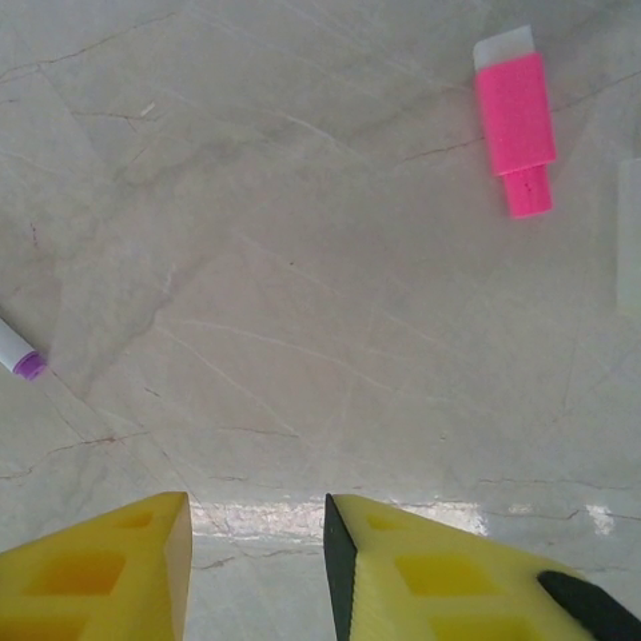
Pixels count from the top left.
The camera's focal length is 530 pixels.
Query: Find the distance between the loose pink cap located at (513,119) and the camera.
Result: 11.7 cm.
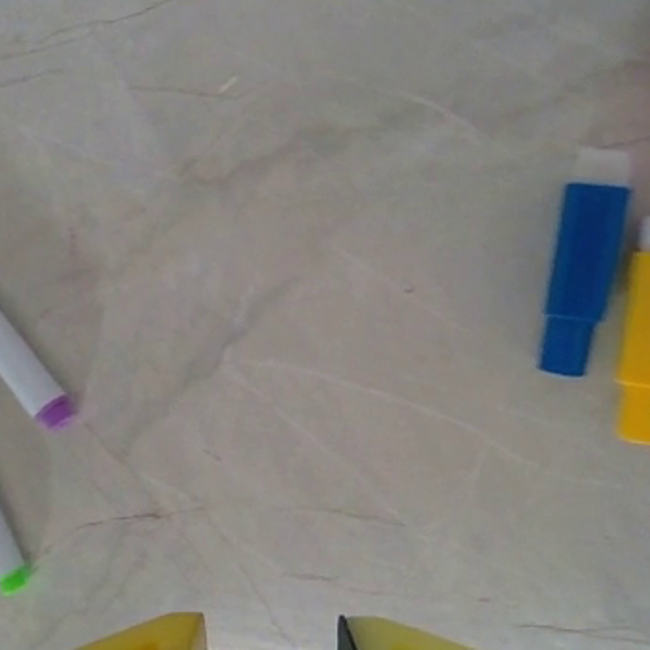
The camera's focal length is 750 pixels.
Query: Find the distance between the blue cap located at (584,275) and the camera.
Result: 13.3 cm.
